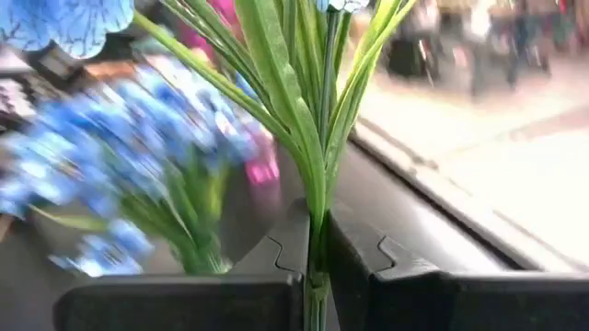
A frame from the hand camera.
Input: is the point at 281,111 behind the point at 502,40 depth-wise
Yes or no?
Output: No
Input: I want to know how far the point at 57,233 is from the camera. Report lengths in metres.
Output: 0.51 m
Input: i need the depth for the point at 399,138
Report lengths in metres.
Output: 2.27 m
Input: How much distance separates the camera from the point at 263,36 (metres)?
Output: 0.08 m
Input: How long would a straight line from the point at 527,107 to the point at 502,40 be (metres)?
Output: 0.85 m
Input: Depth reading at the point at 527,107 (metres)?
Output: 2.52 m
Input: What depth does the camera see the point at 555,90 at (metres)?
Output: 2.75 m
